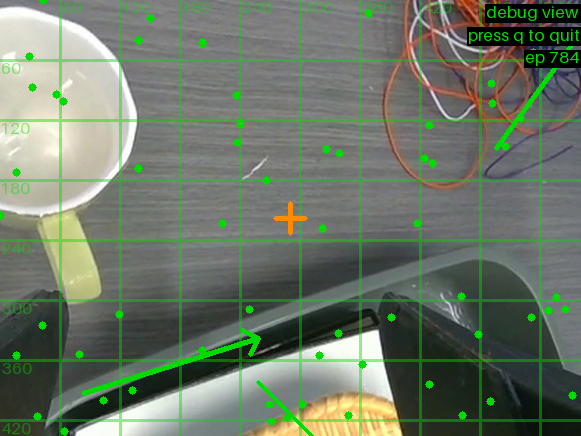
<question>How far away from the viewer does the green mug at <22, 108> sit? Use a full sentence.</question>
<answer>Along the camera's viewing axis, the green mug at <22, 108> is 284 millimetres out.</answer>
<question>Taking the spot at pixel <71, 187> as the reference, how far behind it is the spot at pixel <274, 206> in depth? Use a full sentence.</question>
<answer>In this image, the spot at pixel <274, 206> is behind the spot at pixel <71, 187> by roughly 64 millimetres.</answer>
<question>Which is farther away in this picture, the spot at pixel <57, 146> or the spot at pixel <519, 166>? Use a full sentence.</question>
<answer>Out of the spot at pixel <57, 146> and the spot at pixel <519, 166>, the one further from the camera is the spot at pixel <519, 166>.</answer>
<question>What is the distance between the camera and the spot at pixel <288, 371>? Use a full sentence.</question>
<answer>The camera sees the spot at pixel <288, 371> at a depth of 317 millimetres.</answer>
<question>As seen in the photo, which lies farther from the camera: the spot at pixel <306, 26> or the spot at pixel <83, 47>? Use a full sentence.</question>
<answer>Depth comparison of the spot at pixel <306, 26> and the spot at pixel <83, 47>: the farther is the spot at pixel <306, 26>.</answer>
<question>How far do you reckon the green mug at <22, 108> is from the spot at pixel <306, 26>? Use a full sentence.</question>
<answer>distance from the green mug at <22, 108> to the spot at pixel <306, 26> is roughly 203 millimetres</answer>
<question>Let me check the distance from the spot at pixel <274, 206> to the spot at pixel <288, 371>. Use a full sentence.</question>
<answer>The segment joining the spot at pixel <274, 206> and the spot at pixel <288, 371> has a length of 108 millimetres.</answer>
